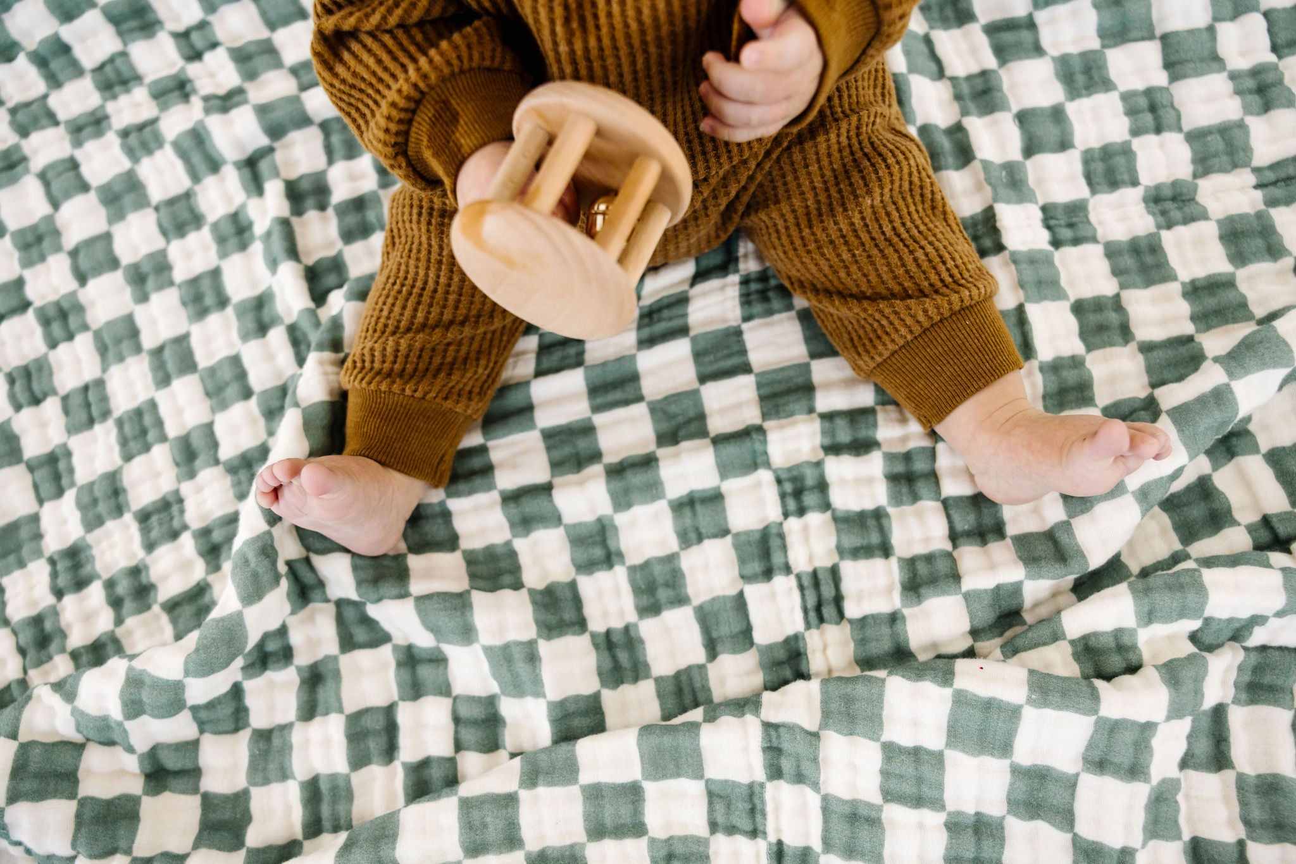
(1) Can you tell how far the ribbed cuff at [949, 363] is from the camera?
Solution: 20.9 in
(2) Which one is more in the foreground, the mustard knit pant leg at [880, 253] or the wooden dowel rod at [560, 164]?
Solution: the wooden dowel rod
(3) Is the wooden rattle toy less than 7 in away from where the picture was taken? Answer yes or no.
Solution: no
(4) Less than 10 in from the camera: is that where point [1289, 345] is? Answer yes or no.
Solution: no
